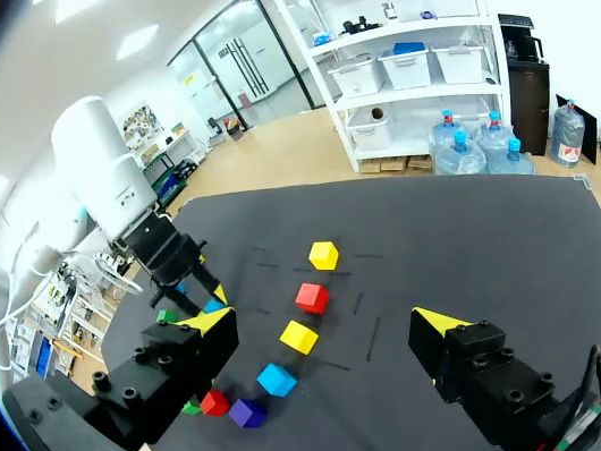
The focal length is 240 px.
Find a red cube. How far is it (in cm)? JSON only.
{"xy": [313, 297], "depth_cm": 29.7}
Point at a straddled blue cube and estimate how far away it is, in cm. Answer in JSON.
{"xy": [274, 377], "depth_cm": 23.6}
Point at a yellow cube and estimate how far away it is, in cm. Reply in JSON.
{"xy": [297, 337], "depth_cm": 26.6}
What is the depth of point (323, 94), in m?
1.41
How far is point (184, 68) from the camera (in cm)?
344.5
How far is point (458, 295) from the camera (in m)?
0.25
